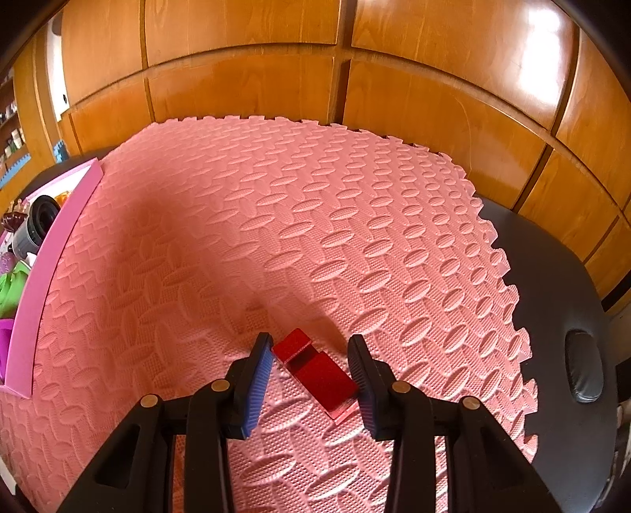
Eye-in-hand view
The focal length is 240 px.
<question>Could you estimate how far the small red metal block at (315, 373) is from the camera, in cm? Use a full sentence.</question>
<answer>The estimated depth of the small red metal block at (315, 373) from the camera is 9.0 cm.</answer>
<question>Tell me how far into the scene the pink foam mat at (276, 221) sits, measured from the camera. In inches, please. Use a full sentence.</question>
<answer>The pink foam mat at (276, 221) lies at roughly 7.4 in from the camera.</answer>
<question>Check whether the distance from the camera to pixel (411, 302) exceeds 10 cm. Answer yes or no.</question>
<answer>Yes</answer>
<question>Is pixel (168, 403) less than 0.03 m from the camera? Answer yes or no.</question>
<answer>No</answer>
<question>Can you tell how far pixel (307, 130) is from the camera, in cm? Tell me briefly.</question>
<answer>Measured from the camera, pixel (307, 130) is 31.1 cm away.</answer>
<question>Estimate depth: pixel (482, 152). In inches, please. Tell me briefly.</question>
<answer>From the lens, pixel (482, 152) is about 11.7 in away.</answer>
